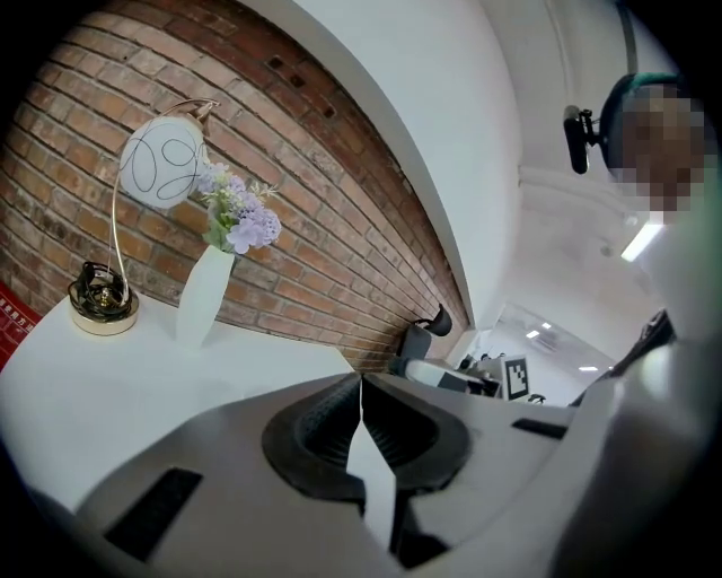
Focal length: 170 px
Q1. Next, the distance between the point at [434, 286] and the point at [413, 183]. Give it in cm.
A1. ~70.5 cm

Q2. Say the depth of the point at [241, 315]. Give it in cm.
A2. 41.8 cm, roughly.

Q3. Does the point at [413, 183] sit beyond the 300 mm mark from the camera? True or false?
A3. True

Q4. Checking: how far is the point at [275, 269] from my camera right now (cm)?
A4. Depth: 43.2 cm.

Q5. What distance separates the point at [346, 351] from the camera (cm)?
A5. Roughly 77.7 cm.

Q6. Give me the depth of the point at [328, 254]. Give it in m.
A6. Close to 0.515 m.

